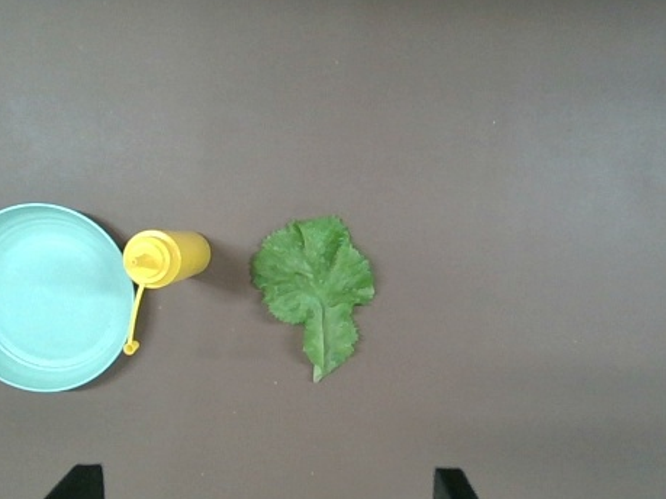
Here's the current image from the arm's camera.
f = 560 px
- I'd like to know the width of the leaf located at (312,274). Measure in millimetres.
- 111 millimetres
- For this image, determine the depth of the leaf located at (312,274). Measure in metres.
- 0.582 metres
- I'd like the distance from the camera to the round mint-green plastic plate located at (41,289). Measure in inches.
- 23.6 inches
